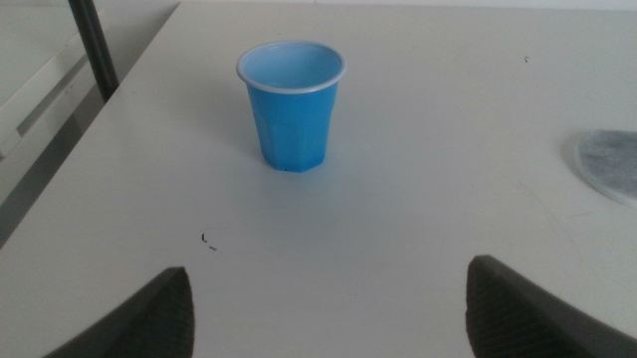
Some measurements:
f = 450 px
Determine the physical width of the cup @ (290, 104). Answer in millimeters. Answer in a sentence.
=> Side to side, the width of the cup @ (290, 104) is about 60 millimeters.
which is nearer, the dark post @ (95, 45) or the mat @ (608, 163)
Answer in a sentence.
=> Between the mat @ (608, 163) and the dark post @ (95, 45), the nearer to the camera turns out to be the mat.
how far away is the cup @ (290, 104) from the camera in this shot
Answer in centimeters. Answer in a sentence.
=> The z-distance from the camera to the cup @ (290, 104) is 29.5 centimeters.
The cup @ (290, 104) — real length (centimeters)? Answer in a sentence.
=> The overall length of the cup @ (290, 104) works out to 9.5 centimeters.
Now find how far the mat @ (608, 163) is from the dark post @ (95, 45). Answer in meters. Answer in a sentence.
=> The real-world distance between the dark post @ (95, 45) and the mat @ (608, 163) is approximately 0.439 meters.
